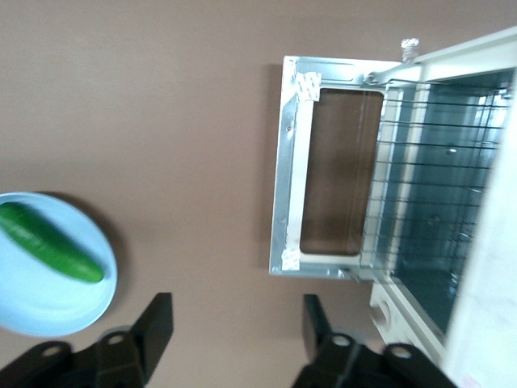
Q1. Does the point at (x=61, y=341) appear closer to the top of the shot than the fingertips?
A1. No

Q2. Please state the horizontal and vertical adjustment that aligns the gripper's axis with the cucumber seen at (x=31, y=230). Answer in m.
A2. Left 0.307 m and down 0.030 m

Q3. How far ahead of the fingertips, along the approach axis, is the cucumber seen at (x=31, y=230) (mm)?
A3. 262 mm

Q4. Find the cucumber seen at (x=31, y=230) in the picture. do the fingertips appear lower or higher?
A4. Lower

